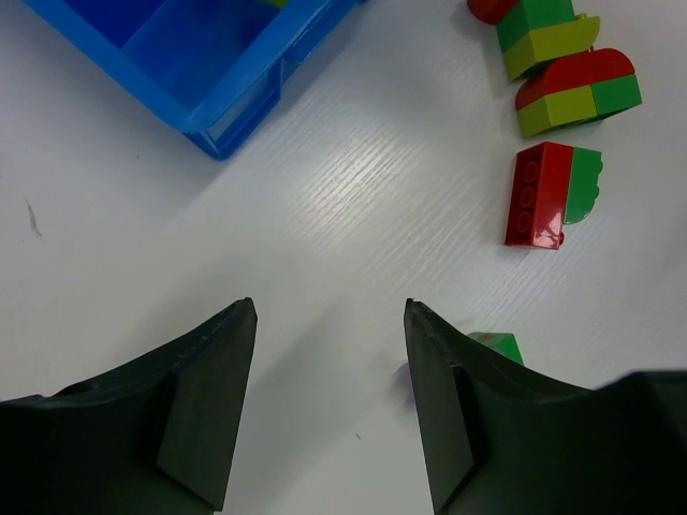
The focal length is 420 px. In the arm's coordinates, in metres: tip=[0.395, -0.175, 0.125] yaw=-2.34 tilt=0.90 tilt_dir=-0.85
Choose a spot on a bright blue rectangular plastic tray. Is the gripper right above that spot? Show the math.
Bright blue rectangular plastic tray: at (208, 63)
Spot straight below the gripper: (318, 292)
Error right in the picture: about -0.064 m
Error up in the picture: about 0.138 m
Picture right, in the arm's axes = (cos(yaw), sin(yaw)) = (cos(-2.34), sin(-2.34)) = (-0.696, -0.718)
Picture up, in the arm's axes = (-sin(yaw), cos(yaw)) = (0.718, -0.696)
Move = error right * picture right + error up * picture up = -0.064 * (-0.696, -0.718) + 0.138 * (0.718, -0.696) = (0.144, -0.050) m
Target = tip + move = (0.395, -0.175) + (0.144, -0.050) = (0.539, -0.225) m
Length of the move = sqrt(0.144^2 + (-0.050)^2) = 0.152 m
Lined up (within 0.02 m)? 0.152 >= 0.02, so no
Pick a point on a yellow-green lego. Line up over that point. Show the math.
Yellow-green lego: at (559, 109)
Spot straight below the gripper: (318, 292)
Error right in the picture: about 0.145 m
Error up in the picture: about 0.109 m
Picture right, in the arm's axes = (cos(yaw), sin(yaw)) = (cos(-2.34), sin(-2.34)) = (-0.696, -0.718)
Picture up, in the arm's axes = (-sin(yaw), cos(yaw)) = (0.718, -0.696)
Move = error right * picture right + error up * picture up = 0.145 * (-0.696, -0.718) + 0.109 * (0.718, -0.696) = (-0.023, -0.180) m
Target = tip + move = (0.395, -0.175) + (-0.023, -0.180) = (0.372, -0.355) m
Length of the move = sqrt((-0.023)^2 + (-0.180)^2) = 0.181 m
Lined up before moving (within 0.02 m)? 0.181 >= 0.02, so no
